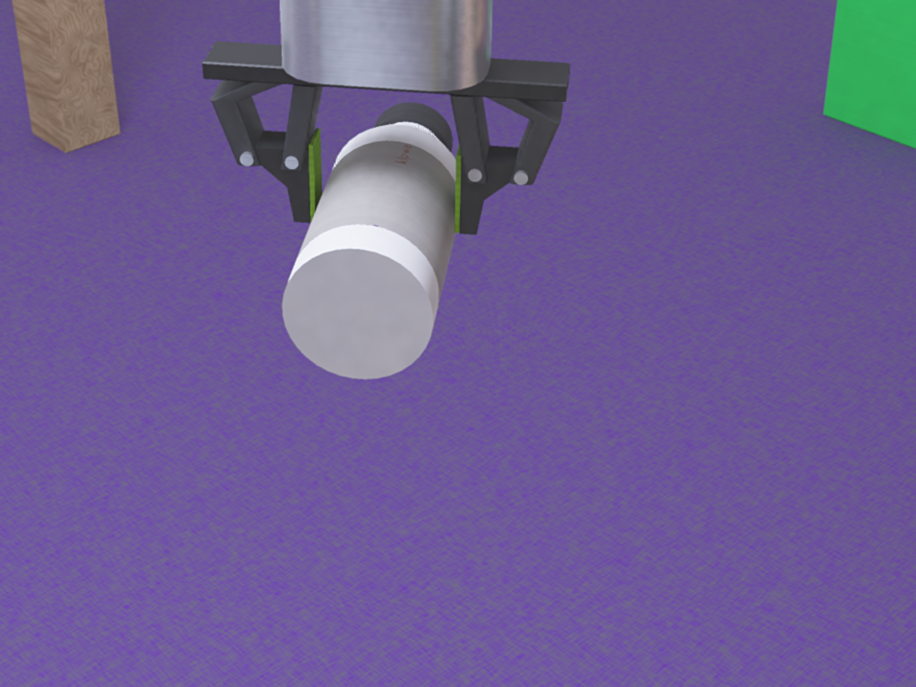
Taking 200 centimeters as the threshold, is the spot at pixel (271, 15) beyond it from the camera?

yes

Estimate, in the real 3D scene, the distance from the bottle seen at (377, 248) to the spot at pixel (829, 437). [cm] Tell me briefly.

Estimated: 181 centimeters.

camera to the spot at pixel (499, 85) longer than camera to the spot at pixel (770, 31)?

no

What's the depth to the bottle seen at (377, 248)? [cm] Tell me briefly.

Roughly 50 centimeters from the viewpoint.

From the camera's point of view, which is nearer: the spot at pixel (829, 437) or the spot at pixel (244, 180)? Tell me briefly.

the spot at pixel (829, 437)

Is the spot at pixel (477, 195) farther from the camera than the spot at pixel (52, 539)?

no

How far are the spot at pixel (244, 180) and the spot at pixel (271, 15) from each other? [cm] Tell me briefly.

Approximately 76 centimeters.

